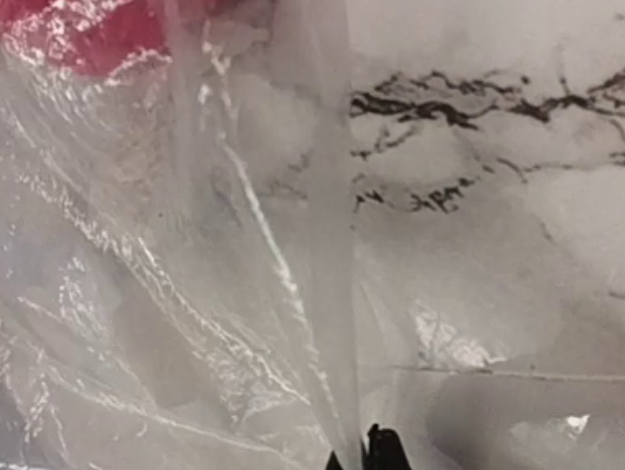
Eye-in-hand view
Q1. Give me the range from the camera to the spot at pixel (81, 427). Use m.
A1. 0.177

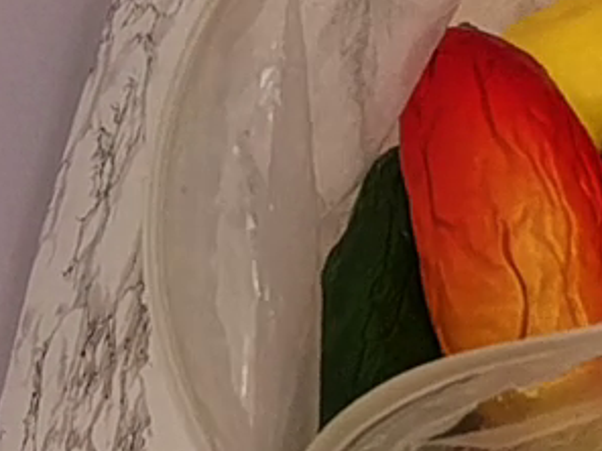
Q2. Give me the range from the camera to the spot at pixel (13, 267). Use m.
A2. 0.643

